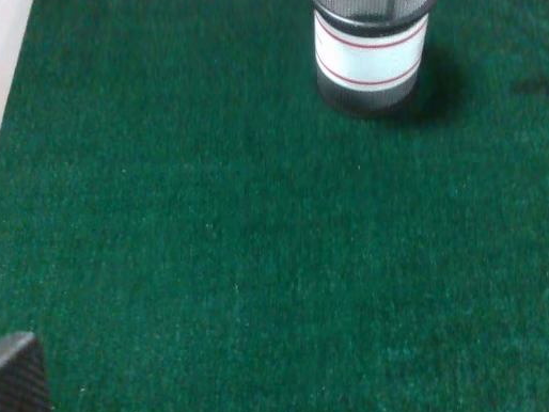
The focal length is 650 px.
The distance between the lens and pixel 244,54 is 538 millimetres.
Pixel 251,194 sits 471 millimetres from the camera.
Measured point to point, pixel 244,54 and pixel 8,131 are 197 millimetres apart.
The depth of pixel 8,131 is 516 millimetres.
